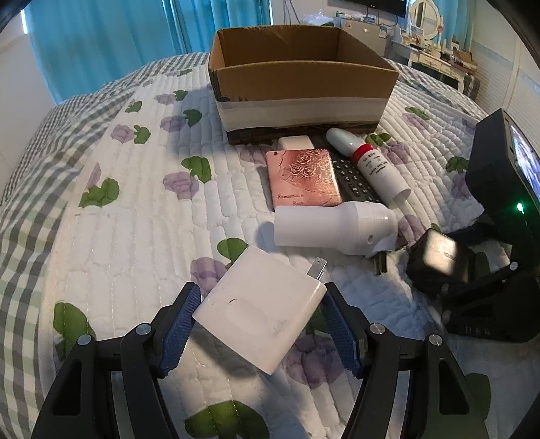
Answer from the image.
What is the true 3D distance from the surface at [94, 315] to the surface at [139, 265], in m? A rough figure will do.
Somewhere around 0.05m.
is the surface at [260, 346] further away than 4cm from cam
yes
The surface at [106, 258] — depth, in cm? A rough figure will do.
10cm, roughly.
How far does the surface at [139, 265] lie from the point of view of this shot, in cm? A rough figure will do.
Close to 12cm.
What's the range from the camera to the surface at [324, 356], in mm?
Approximately 131mm.
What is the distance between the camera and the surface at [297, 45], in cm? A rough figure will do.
It's roughly 29cm from the lens.
